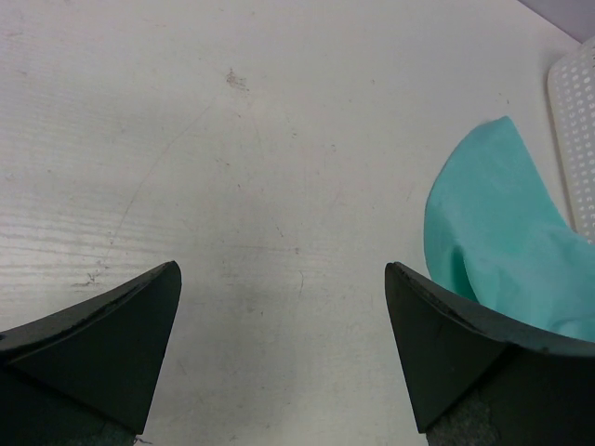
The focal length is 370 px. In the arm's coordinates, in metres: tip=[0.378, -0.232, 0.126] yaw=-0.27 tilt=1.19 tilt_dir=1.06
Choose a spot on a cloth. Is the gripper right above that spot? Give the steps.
Cloth: at (500, 248)
Where the gripper would land: (206, 285)
Offset right in the picture ≈ 0.314 m
Offset up in the picture ≈ 0.053 m
Picture right, in the arm's axes = (cos(yaw), sin(yaw)) = (cos(-0.27), sin(-0.27)) = (0.964, -0.267)
Picture up, in the arm's axes = (-sin(yaw), cos(yaw)) = (0.267, 0.964)
Move = offset right * picture right + offset up * picture up = 0.314 * (0.964, -0.267) + 0.053 * (0.267, 0.964) = (0.317, -0.033) m
New position = tip + move = (0.378, -0.232) + (0.317, -0.033) = (0.695, -0.265) m
Length of the move = sqrt(0.317^2 + (-0.033)^2) = 0.319 m
Lined up (within 0.02 m)? 0.319 >= 0.02, so no
